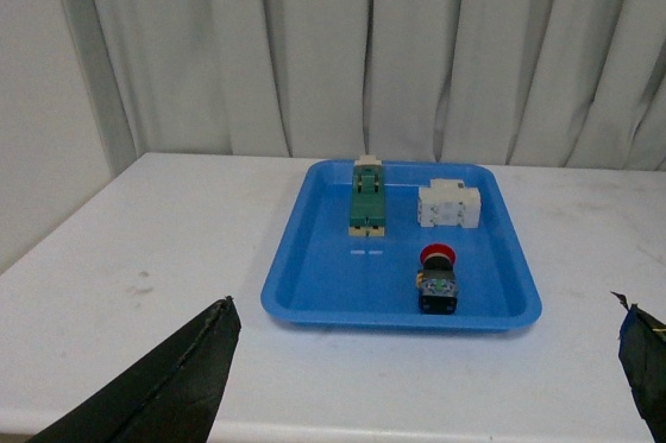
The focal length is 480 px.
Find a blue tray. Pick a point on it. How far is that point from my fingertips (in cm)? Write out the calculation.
Where the fingertips would meet: pixel (421, 304), depth ≈ 10.2 cm
Blue tray: pixel (331, 277), depth ≈ 51.2 cm
Forward = object depth − fingertip depth = 51.2 − 10.2 = 41.0 cm
Right of the fingertips ≈ -6.2 cm
Down from the fingertips ≈ 5.7 cm
Distance = √(forward² + right² + down²) = √(41.0² + (-6.2)² + 5.7²) = 41.9 cm
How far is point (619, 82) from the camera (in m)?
0.649
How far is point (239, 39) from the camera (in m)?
0.630
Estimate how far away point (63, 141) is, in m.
0.601
